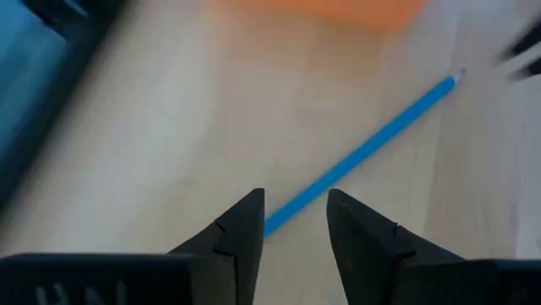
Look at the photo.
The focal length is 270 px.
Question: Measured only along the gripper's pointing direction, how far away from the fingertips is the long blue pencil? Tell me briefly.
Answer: 74 mm more.

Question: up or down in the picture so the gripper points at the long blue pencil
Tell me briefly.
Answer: Looks like up.

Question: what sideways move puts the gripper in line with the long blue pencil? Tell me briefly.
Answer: 78 mm to the right, roughly.

